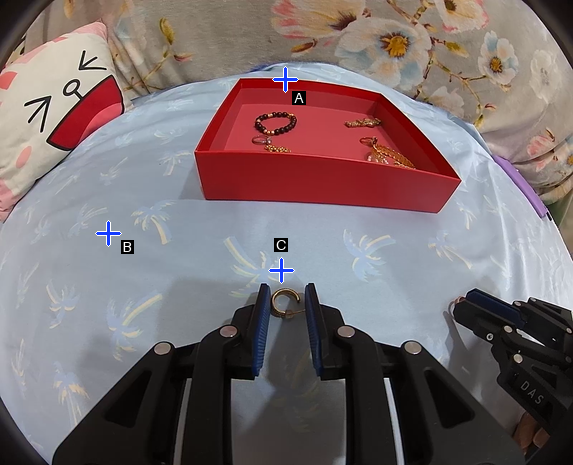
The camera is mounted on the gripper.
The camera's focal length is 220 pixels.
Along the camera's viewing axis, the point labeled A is 29.1 cm out.
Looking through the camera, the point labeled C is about 14.2 cm away.
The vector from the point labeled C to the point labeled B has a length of 15.4 cm.
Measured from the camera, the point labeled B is 14.5 cm away.
